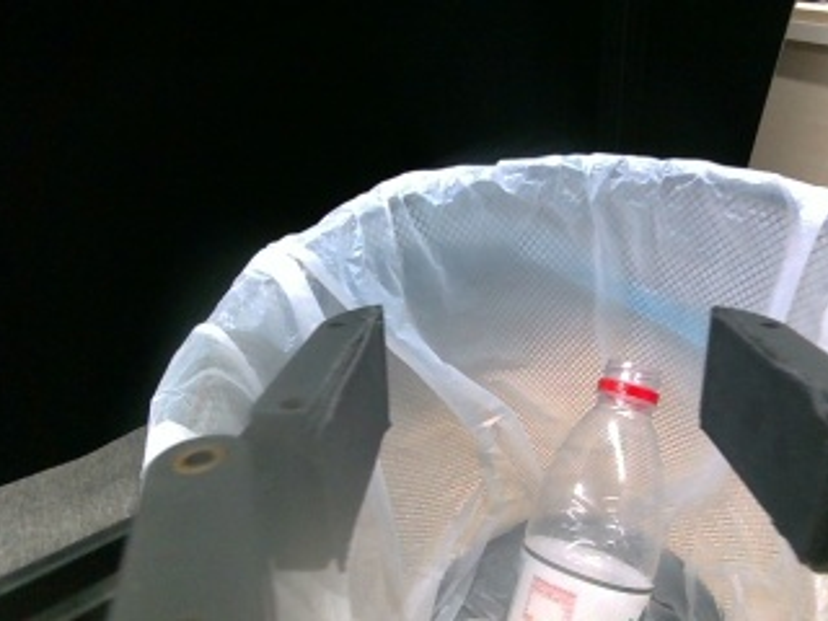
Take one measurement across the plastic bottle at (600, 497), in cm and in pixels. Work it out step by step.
True span: about 6.2 cm
Edges: (543, 485), (664, 512)
Apparent span = sqrt((664 - 543)^2 + (512 - 485)^2) = 124 px
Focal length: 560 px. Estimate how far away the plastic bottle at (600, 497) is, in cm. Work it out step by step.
Distance from the camera = focal length * true span / apparent span = 560 * 6.2 / 124 = 28.0 cm
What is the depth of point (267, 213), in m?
1.046
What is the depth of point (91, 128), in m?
0.831
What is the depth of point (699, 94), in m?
1.202
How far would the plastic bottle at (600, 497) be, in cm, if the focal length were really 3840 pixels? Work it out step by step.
Distance from the camera = focal length * true span / apparent span = 3840 * 6.2 / 124 = 192.0 cm
